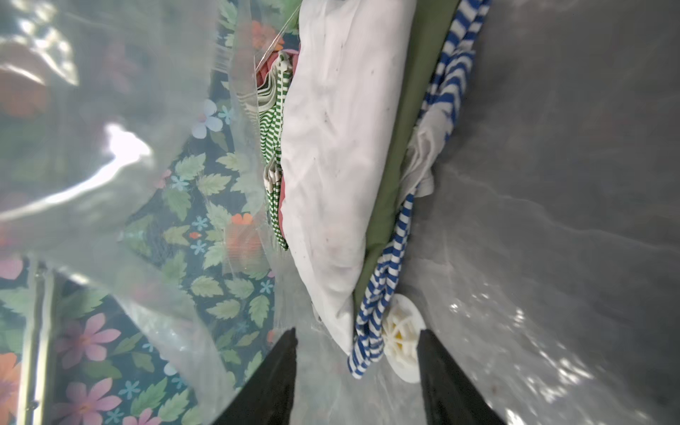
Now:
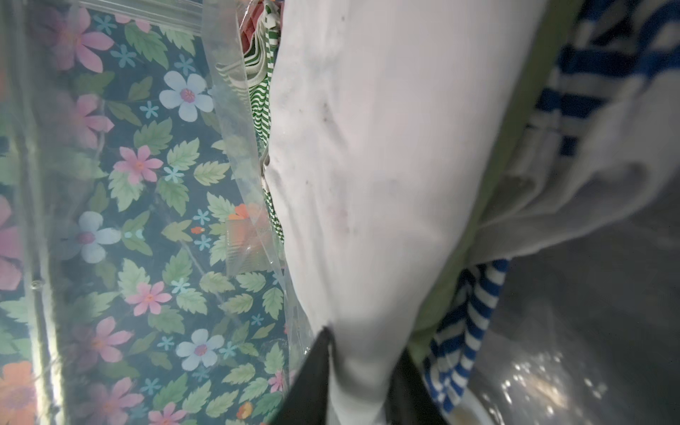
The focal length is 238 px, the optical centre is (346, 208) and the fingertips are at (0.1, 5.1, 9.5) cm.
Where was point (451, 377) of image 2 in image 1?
[386, 268]
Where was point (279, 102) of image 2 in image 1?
[291, 112]
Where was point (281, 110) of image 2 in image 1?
[292, 117]
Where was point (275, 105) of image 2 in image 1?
[288, 114]
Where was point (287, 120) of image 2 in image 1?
[296, 123]
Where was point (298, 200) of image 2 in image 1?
[304, 171]
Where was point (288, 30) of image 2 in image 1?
[302, 66]
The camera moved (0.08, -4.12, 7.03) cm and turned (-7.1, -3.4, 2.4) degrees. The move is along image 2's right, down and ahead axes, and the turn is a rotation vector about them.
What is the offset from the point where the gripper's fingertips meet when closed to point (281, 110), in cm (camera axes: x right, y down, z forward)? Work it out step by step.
Match in image 1: (292, 117)
Lens distortion: small, but non-square pixels can throw off triangulation
Depth: about 16.4 cm
Right of the camera: about -4.5 cm
Down from the camera: about -6.3 cm
From the fingertips = (right, down, depth) - fingertips = (-4.5, -6.3, 16.4) - (0.1, 5.1, 9.5) = (-4.6, -11.4, 6.9) cm
Would closing now pinch that exact spot? no
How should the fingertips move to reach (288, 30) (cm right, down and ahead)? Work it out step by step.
Match in image 1: (302, 66)
Lens distortion: small, but non-square pixels can throw off triangulation
Depth: about 14.8 cm
Right of the camera: about -3.6 cm
Down from the camera: about -10.4 cm
From the fingertips = (right, down, depth) - fingertips = (-3.6, -10.4, 14.8) - (0.1, 5.1, 9.5) = (-3.7, -15.5, 5.3) cm
Would closing now pinch that exact spot? no
